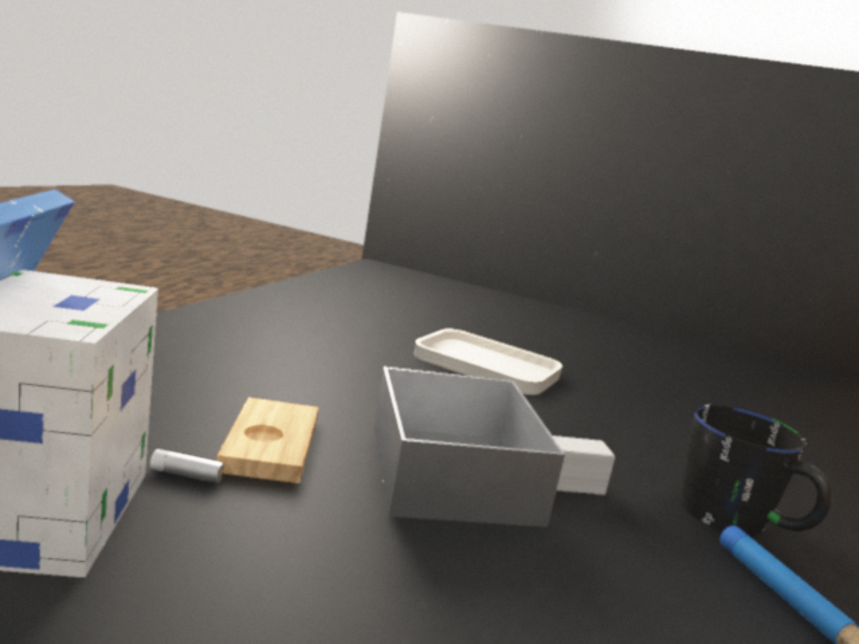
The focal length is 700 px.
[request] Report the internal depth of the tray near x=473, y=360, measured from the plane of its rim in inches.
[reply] 0.5
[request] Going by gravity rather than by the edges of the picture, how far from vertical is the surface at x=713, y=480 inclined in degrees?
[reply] 6
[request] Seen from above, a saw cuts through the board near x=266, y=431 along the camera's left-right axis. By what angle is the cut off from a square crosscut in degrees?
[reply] 5
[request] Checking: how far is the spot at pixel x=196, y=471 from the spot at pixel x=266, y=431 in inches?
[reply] 3.4
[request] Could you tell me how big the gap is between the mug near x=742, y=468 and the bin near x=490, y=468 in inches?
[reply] 5.1
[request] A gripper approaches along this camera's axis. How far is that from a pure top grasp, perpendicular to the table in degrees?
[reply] 75
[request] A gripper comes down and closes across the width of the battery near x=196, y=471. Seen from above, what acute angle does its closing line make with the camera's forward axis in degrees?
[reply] 7
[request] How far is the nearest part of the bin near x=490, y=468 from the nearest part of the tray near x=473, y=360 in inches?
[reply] 5.6
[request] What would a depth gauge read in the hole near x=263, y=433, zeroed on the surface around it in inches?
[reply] 0.3
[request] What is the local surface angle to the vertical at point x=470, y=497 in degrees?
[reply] 0
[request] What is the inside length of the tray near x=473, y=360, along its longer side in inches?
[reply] 6.2
